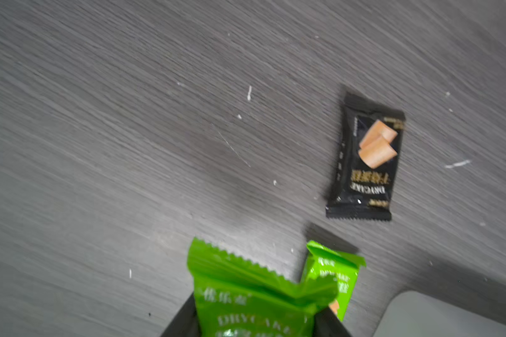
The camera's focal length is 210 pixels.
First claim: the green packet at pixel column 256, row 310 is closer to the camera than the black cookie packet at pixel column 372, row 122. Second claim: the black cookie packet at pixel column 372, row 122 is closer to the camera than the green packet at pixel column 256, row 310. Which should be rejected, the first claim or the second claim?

The second claim.

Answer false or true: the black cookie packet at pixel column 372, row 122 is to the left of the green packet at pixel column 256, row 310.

False.

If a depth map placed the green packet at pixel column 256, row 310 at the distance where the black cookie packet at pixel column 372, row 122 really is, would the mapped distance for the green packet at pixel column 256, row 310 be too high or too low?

Too high.

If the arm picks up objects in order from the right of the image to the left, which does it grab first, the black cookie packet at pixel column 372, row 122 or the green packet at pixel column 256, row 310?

The black cookie packet.

